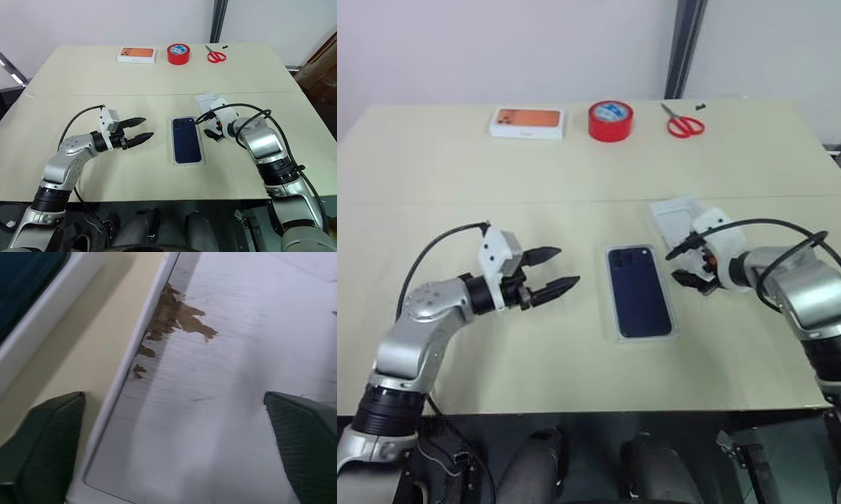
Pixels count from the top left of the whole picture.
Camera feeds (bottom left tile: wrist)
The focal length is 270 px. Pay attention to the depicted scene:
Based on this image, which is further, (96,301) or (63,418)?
(96,301)

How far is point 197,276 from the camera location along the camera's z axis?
12.3cm

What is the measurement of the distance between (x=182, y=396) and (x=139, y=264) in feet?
0.209

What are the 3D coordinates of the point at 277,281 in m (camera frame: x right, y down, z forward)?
(0.051, -0.045, 0.131)

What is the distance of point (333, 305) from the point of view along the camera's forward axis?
133mm

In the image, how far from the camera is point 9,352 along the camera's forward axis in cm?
8.5

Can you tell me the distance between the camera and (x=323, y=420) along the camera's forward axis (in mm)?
71

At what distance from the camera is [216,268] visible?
0.126 metres

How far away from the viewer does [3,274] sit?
0.084 m

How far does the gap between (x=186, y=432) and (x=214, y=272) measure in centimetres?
7.4

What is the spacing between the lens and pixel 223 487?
9.5 centimetres

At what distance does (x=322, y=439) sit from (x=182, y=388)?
0.051 meters

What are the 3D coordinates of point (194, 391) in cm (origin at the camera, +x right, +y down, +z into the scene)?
(1.0, 0.5, 10.7)

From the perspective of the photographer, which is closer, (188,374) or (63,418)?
(63,418)

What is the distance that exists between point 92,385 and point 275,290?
0.093 metres

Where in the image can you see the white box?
(25, 341)

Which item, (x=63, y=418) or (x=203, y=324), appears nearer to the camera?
(x=63, y=418)

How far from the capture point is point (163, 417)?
0.334 ft
